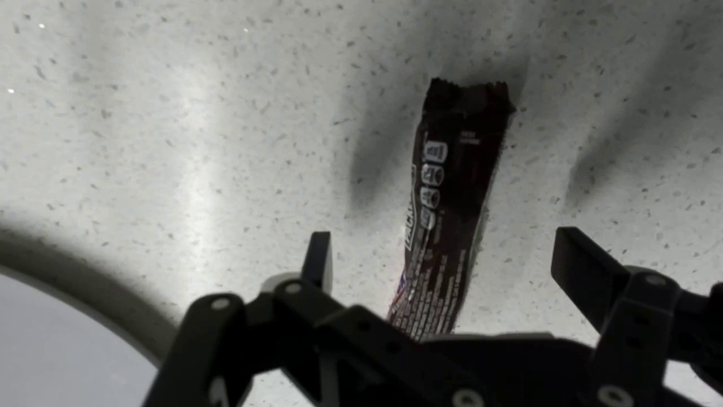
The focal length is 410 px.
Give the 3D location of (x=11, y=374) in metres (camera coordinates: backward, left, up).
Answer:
(-0.220, 0.189, -0.094)

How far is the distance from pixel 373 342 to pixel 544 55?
0.13m

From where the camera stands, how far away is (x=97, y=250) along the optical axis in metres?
0.19

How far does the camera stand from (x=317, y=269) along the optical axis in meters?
0.13

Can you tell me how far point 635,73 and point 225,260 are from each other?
18.8 centimetres

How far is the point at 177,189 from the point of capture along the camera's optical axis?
0.18 metres

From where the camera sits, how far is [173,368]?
0.08m

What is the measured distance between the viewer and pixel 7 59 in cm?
15.1

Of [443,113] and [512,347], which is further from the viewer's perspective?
[443,113]

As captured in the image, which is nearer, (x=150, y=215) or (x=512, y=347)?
(x=512, y=347)

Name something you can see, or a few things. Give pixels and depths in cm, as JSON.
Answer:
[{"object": "gray plate", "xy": [56, 345], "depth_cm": 21.1}, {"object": "brown candy bar", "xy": [452, 198], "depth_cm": 14.9}]

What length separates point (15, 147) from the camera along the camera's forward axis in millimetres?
167

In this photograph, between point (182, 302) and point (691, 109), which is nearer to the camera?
point (691, 109)

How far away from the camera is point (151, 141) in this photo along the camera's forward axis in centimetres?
16.6

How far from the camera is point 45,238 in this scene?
186mm

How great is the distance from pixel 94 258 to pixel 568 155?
0.22 metres

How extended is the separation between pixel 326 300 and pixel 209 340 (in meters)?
0.03

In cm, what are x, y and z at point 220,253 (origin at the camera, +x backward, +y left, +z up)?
(-19.1, 6.7, -2.5)
